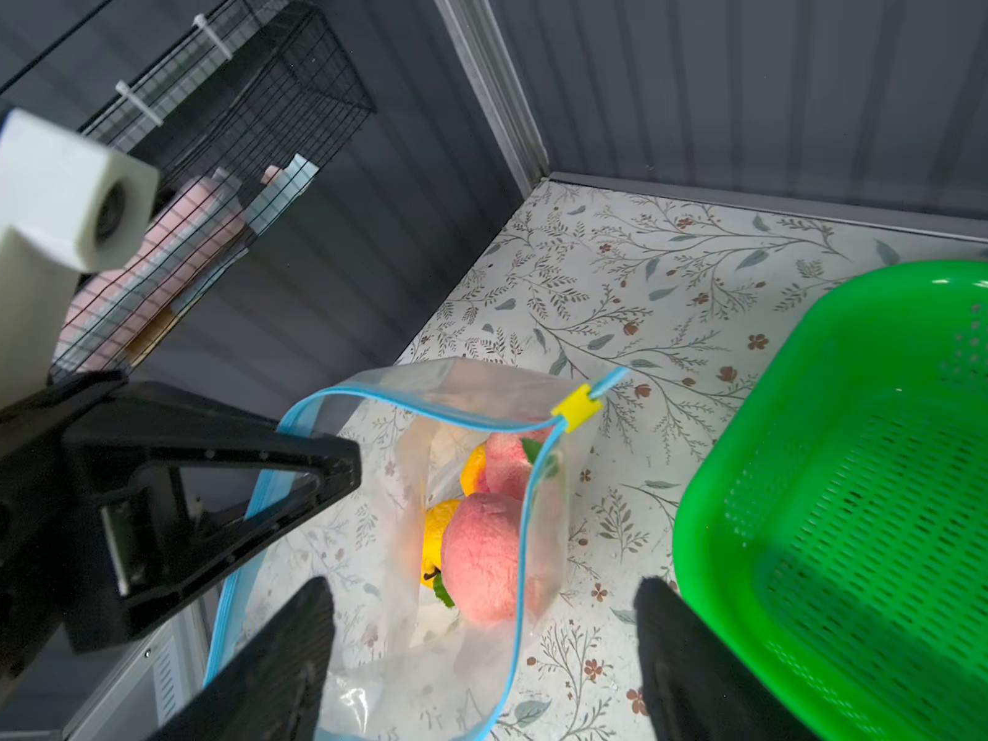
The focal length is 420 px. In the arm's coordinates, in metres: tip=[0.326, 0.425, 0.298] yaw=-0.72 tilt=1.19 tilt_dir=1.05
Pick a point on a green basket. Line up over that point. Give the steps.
Green basket: at (887, 523)
Where the gripper would land: (669, 687)
Offset right in the picture ≈ 0.161 m
Offset up in the picture ≈ 0.079 m
Picture right, in the arm's axes = (cos(yaw), sin(yaw)) = (cos(-0.72), sin(-0.72)) = (0.752, -0.659)
Picture up, in the arm's axes = (-sin(yaw), cos(yaw)) = (0.659, 0.752)
Move = offset right * picture right + offset up * picture up = 0.161 * (0.752, -0.659) + 0.079 * (0.659, 0.752) = (0.173, -0.047) m
Goal = tip + move = (0.326, 0.425) + (0.173, -0.047) = (0.499, 0.378) m
Length of the move = sqrt(0.173^2 + (-0.047)^2) = 0.179 m
Lined up before the move (within 0.02 m)? 0.179 >= 0.02, so no
